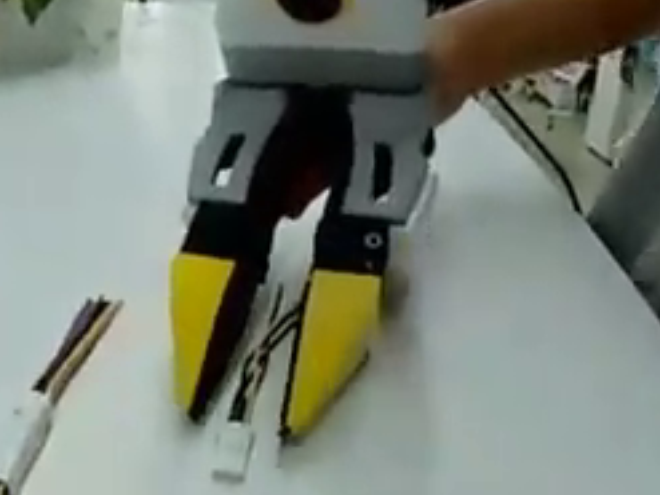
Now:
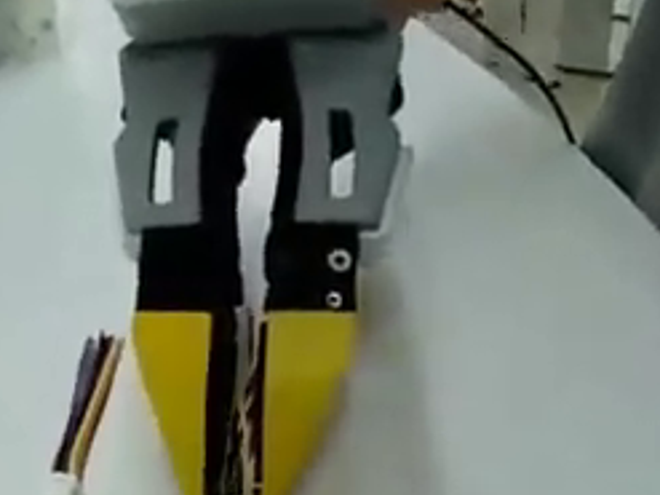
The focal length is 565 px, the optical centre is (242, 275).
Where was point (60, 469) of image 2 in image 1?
[38, 389]
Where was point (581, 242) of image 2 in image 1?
[565, 294]
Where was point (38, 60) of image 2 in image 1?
[98, 68]
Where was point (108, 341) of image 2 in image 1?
[106, 303]
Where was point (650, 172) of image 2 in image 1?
[648, 248]
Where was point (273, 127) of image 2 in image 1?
hidden
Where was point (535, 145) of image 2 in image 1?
[544, 209]
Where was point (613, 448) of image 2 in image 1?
[554, 470]
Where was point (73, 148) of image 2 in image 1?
[115, 148]
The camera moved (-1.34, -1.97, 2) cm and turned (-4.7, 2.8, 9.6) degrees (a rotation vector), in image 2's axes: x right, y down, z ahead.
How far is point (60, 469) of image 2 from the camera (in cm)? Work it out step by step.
In image 1: (38, 389)
Lens distortion: too large to triangulate
Estimated depth: about 14.5 cm
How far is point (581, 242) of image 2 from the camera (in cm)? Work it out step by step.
In image 1: (565, 294)
Lens distortion: too large to triangulate
Estimated depth: about 22.0 cm
